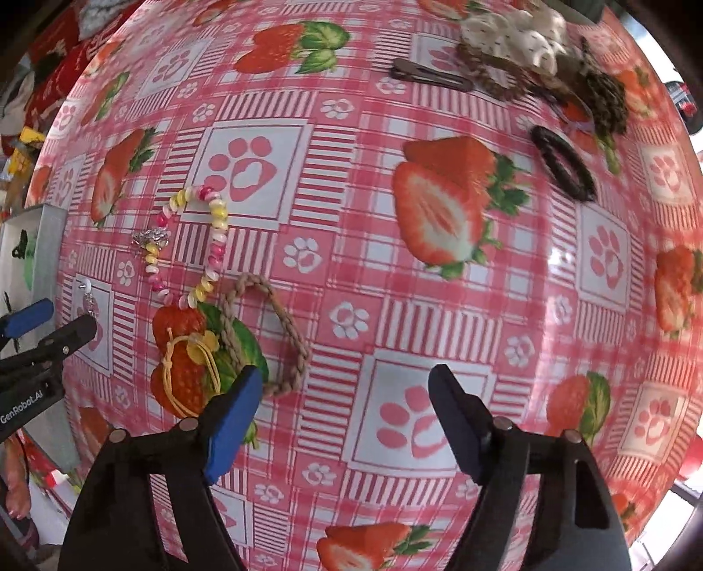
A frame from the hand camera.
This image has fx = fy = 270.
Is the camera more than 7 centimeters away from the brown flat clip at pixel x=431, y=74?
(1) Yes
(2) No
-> (1)
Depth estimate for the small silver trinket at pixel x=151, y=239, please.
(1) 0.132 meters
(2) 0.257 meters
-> (1)
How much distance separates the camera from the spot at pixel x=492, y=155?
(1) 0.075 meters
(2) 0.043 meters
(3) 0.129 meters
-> (3)
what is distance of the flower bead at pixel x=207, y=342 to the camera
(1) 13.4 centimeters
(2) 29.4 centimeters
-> (1)
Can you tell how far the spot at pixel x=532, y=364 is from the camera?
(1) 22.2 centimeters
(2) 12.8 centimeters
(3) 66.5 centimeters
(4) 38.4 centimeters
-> (2)
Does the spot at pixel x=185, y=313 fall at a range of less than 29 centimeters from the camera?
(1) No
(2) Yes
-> (2)
